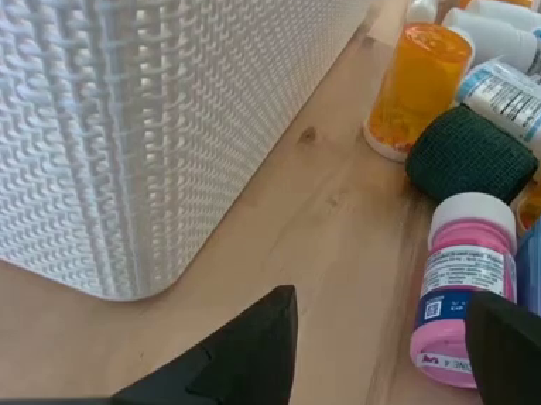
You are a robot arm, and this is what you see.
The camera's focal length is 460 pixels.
Q1. What lateral direction in this image must the dark green roll at pixel (471, 151) travel to become aligned with the gripper?
(a) left
(b) right
A1. (a) left

Q2. Considering only vertical motion in the image, which direction moves the gripper away from the dark green roll at pixel (471, 151)?
(a) down
(b) up
A2. (a) down

Q3. Would the fingertips undershoot the dark green roll at pixel (471, 151) if the gripper advanced 0.3 meters?
(a) No
(b) Yes
A3. (a) No

